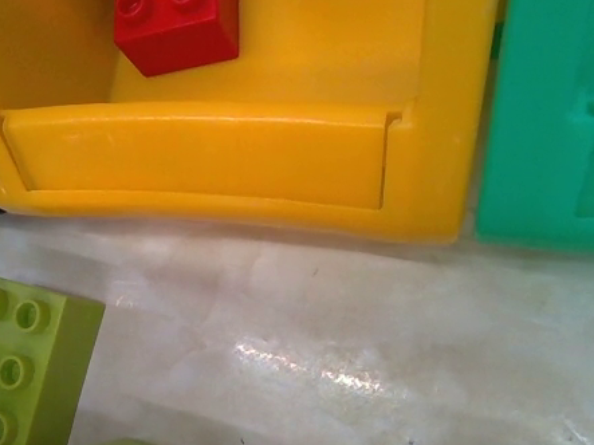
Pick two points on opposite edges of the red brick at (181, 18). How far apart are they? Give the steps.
Real span ≈ 3.5 cm
Endpoints: (114, 18), (238, 18)
Span in pixels = 238 - 114 = 124 px
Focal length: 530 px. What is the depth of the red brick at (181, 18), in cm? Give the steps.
Distance from the camera = focal length · real span / span in pixels = 530 · 3.5 / 124 = 15.0 cm
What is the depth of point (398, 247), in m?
0.14
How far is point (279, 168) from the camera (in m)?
0.11
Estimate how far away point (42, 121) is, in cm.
12.1
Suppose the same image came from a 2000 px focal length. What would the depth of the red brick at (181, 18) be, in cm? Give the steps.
Distance from the camera = focal length · real span / span in pixels = 2000 · 3.5 / 124 = 56.5 cm
